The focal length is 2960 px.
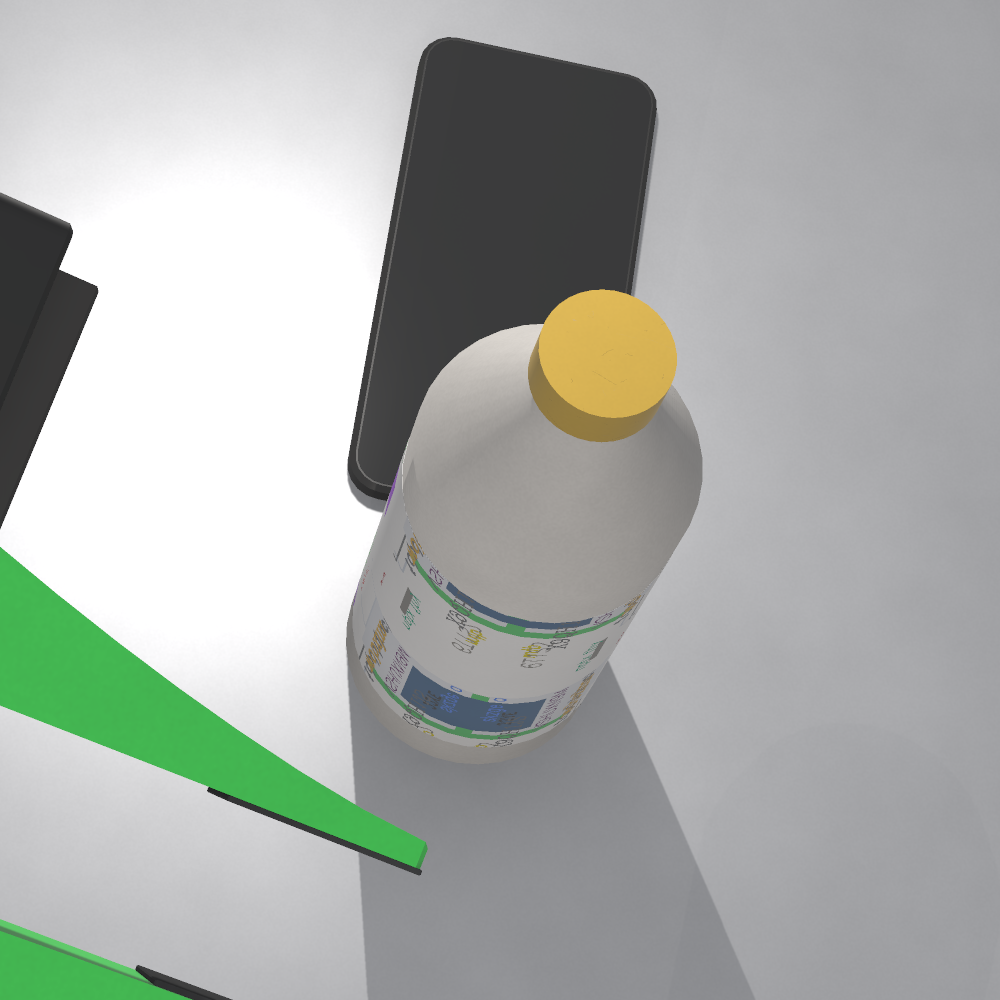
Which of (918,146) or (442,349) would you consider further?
(918,146)

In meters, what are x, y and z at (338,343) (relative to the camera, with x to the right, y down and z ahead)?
(-0.045, -0.044, 0.826)

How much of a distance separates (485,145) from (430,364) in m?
0.072

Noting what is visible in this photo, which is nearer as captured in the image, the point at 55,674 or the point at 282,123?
the point at 55,674

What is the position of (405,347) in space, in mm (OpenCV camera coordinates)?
(-26, -42, 820)

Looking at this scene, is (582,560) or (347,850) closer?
(582,560)

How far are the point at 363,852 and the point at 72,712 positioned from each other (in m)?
0.042

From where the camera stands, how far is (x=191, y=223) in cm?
83.2

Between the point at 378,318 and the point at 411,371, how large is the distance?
0.018 m

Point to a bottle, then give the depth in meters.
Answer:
(524, 529), 0.658 meters

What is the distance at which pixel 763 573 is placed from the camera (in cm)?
82.1

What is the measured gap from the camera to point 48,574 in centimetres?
78.6

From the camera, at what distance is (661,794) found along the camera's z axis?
0.792 meters

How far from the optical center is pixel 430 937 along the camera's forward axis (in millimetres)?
766

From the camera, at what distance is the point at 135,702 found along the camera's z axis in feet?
1.188

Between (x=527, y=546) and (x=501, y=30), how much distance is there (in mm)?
260

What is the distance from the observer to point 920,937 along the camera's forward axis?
0.789 meters

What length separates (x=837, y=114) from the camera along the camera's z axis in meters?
0.882
